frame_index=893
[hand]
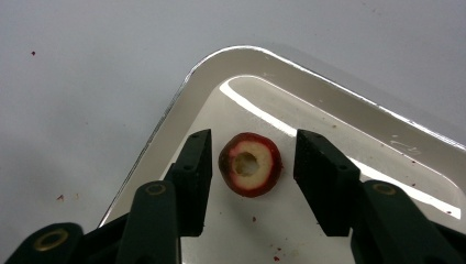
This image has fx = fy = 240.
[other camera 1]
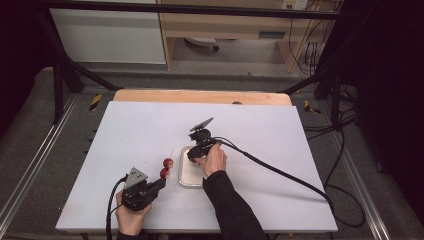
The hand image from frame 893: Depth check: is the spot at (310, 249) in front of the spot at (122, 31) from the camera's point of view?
Yes.
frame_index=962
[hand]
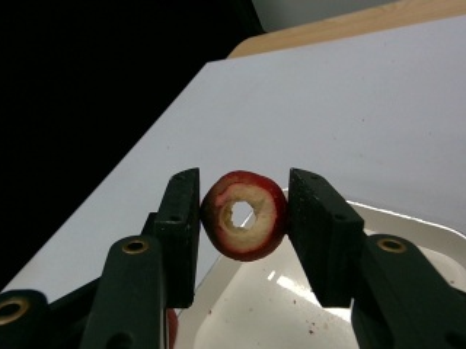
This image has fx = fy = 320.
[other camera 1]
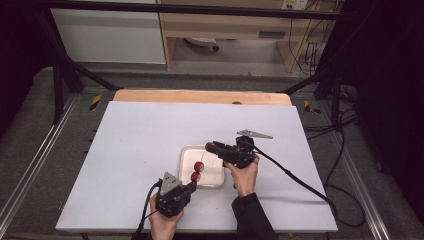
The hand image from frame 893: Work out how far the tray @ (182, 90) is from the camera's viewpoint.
4.6in.
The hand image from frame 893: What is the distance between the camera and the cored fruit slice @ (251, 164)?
Roughly 4.2in from the viewpoint.
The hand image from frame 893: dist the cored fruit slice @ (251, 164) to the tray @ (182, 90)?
That's roughly 1.9in.
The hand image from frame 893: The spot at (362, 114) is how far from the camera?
4.1in.
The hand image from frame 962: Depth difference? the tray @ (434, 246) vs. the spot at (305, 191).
Something like 3.5in.
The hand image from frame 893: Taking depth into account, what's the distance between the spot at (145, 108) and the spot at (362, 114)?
approx 4.5in
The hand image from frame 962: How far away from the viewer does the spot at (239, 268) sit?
It's about 9.6in away.
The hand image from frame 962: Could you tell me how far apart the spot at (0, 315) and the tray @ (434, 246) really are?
Close to 7.7in.
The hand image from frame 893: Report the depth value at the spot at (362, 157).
Depth: 4.4in.
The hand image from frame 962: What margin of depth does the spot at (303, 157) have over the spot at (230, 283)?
1.9in farther.
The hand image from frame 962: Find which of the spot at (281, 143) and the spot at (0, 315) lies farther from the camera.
The spot at (281, 143), it's more distant.
